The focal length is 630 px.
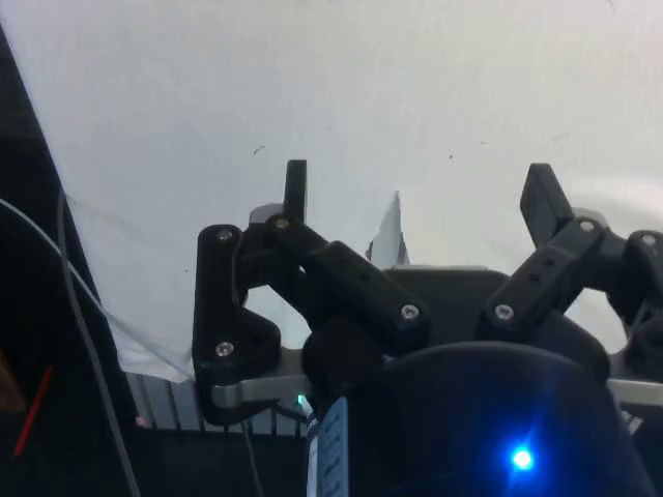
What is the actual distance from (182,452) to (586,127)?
2.900 ft

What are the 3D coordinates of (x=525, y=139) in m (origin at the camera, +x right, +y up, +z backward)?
(0.191, 0.120, -0.630)

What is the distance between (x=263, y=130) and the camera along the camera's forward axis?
2.082 feet

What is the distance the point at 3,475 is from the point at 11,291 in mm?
344

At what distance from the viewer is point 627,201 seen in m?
0.680

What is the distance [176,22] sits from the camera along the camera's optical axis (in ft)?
1.825

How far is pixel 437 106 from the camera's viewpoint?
606 mm

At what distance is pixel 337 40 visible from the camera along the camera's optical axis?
562 mm

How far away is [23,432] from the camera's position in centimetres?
118.8

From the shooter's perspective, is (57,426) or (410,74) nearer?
(410,74)

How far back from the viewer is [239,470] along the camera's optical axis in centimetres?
118.5

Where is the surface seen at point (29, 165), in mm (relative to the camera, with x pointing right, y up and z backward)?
(-764, 238, -1599)

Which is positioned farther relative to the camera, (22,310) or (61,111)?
(22,310)

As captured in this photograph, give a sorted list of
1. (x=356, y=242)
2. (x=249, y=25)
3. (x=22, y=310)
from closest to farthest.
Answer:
(x=249, y=25) < (x=356, y=242) < (x=22, y=310)

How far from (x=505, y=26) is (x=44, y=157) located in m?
1.377

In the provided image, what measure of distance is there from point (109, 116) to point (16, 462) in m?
0.827

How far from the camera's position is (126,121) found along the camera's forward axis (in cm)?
63.4

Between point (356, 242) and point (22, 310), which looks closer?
point (356, 242)

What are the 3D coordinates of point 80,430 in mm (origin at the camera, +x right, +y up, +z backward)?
(-483, -326, -1212)

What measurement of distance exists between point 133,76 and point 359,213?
0.897 ft

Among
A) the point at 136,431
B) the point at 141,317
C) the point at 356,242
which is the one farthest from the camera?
the point at 136,431

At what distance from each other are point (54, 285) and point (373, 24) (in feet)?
3.210

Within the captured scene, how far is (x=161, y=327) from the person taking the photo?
878 millimetres
